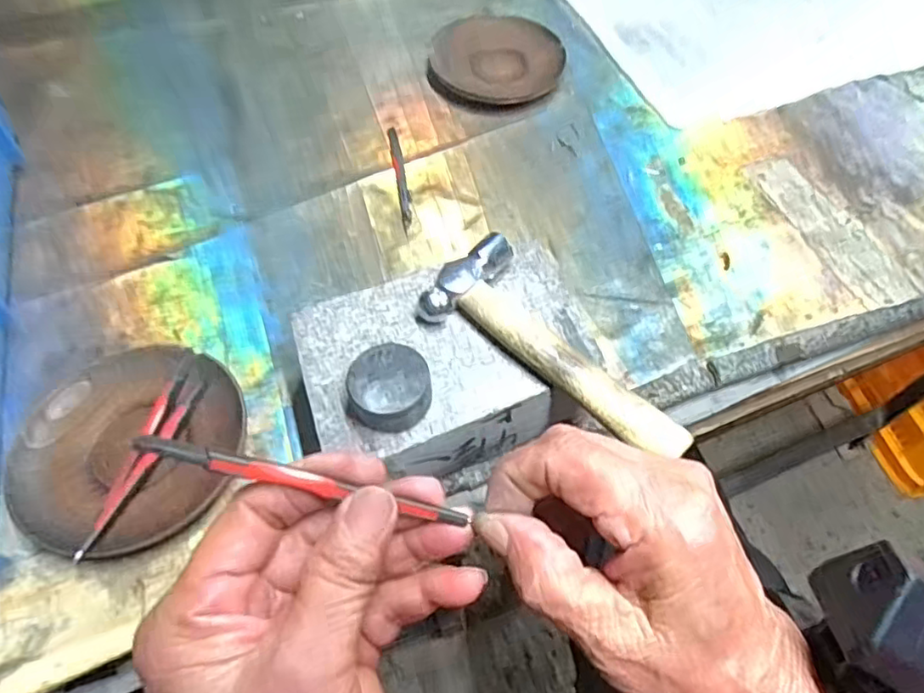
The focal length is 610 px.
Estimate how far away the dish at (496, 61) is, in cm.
52.0
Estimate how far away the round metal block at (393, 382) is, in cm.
29.1
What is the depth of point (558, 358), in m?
0.303
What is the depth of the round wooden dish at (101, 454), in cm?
33.3
